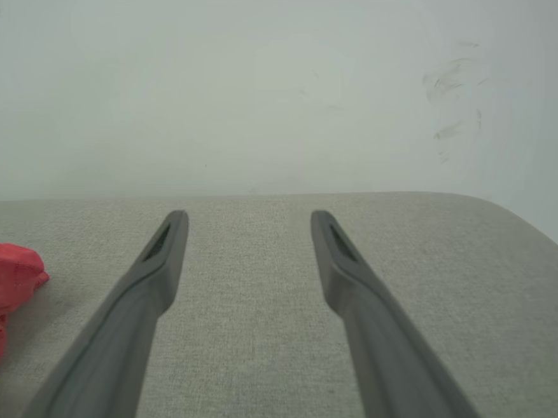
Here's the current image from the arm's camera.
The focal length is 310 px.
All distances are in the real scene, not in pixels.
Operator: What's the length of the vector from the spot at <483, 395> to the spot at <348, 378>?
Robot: About 3.2in.
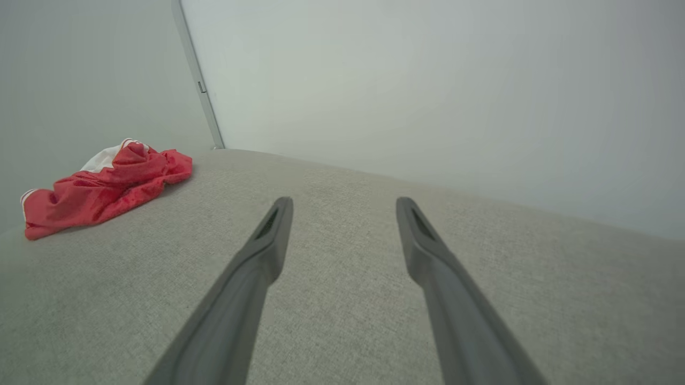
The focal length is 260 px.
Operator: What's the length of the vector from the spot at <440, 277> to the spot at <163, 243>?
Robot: About 12.1in.
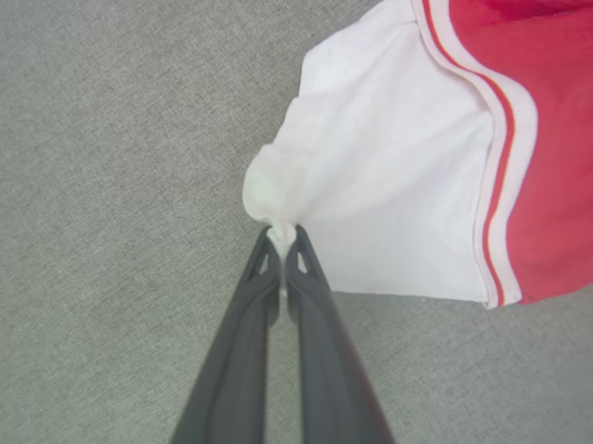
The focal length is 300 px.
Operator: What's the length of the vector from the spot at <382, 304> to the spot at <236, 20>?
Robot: About 6.7in.
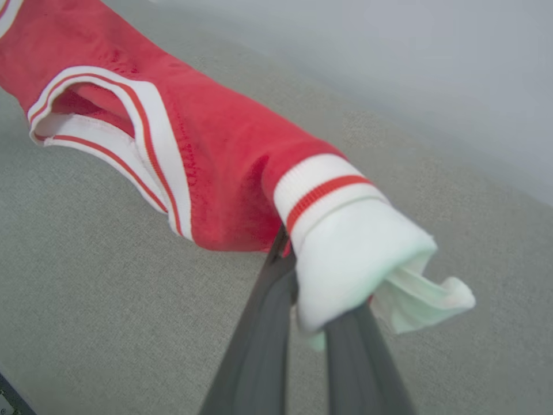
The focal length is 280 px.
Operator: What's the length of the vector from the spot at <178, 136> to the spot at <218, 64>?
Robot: About 15.1in.
